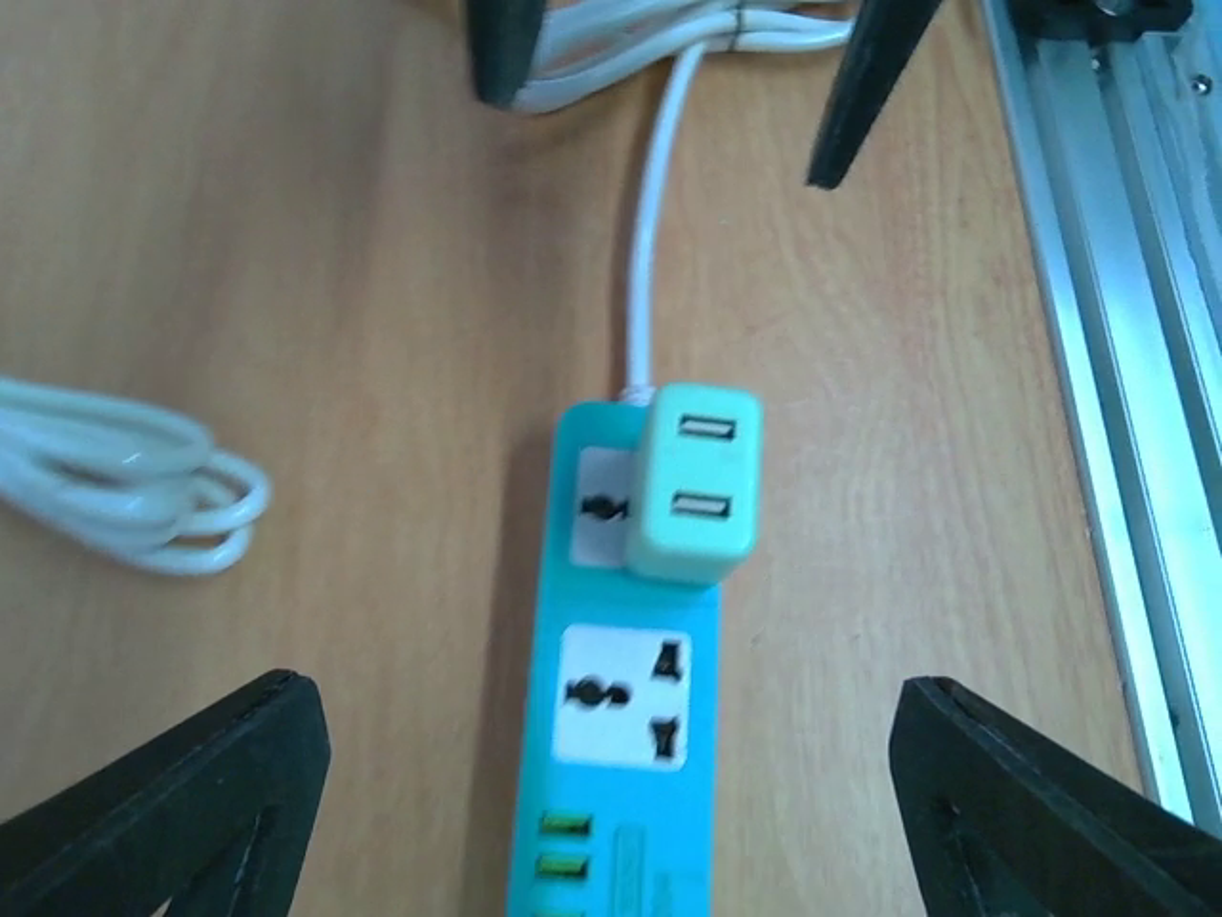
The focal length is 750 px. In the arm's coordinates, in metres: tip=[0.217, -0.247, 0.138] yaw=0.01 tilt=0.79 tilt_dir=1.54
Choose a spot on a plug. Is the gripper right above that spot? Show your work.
Plug: at (694, 520)
Where the gripper would land: (593, 715)
Error right in the picture ≈ 0.020 m
Error up in the picture ≈ 0.041 m
Picture right, in the arm's axes = (cos(yaw), sin(yaw)) = (cos(0.01), sin(0.01)) = (1.000, 0.010)
Picture up, in the arm's axes = (-sin(yaw), cos(yaw)) = (-0.010, 1.000)
Move = error right · picture right + error up · picture up = 0.020 · (1.000, 0.010) + 0.041 · (-0.010, 1.000) = (0.020, 0.041) m
Goal = tip + move = (0.217, -0.247) + (0.020, 0.041) = (0.237, -0.206) m
Length of the move = √(0.020² + 0.041²) = 0.046 m
Lined up (within 0.02 m)? 0.046 ≥ 0.02, so no
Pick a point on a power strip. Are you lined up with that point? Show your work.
Power strip: at (613, 831)
Where the gripper would land: (593, 715)
Error right in the picture ≈ 0.006 m
Error up in the picture ≈ -0.026 m
Picture right, in the arm's axes = (cos(yaw), sin(yaw)) = (cos(0.01), sin(0.01)) = (1.000, 0.010)
Picture up, in the arm's axes = (-sin(yaw), cos(yaw)) = (-0.010, 1.000)
Move = error right · picture right + error up · picture up = 0.006 · (1.000, 0.010) + (-0.026) · (-0.010, 1.000) = (0.006, -0.026) m
Goal = tip + move = (0.217, -0.247) + (0.006, -0.026) = (0.223, -0.273) m
Length of the move = √(0.006² + (-0.026)²) = 0.027 m
Lined up (within 0.02 m)? 0.027 ≥ 0.02, so no
